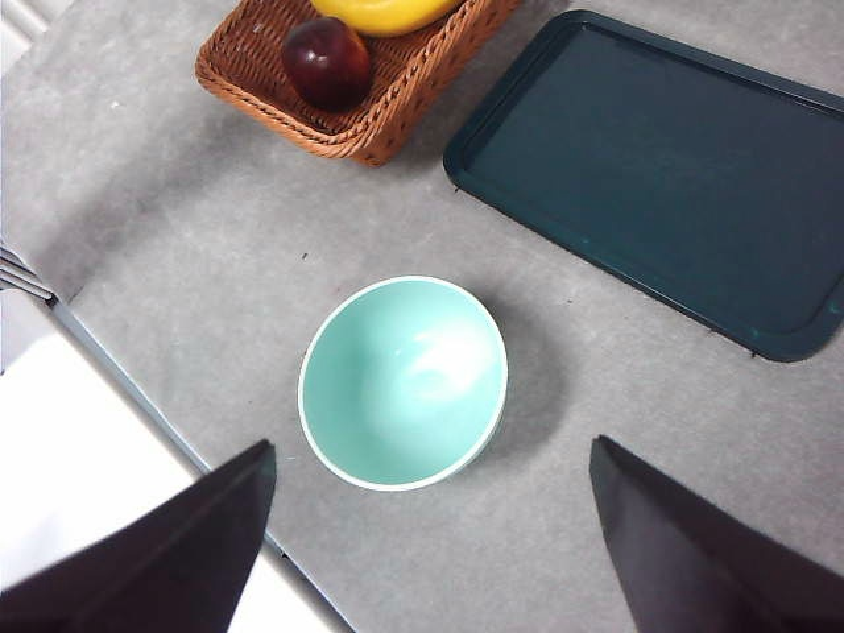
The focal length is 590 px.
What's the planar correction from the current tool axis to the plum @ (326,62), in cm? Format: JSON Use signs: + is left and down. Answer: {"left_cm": 7.6, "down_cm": -8.6}
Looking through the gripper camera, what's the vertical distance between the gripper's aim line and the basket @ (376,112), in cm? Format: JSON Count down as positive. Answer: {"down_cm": -5.4}
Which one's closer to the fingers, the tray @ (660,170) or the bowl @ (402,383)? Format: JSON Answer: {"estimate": "bowl"}
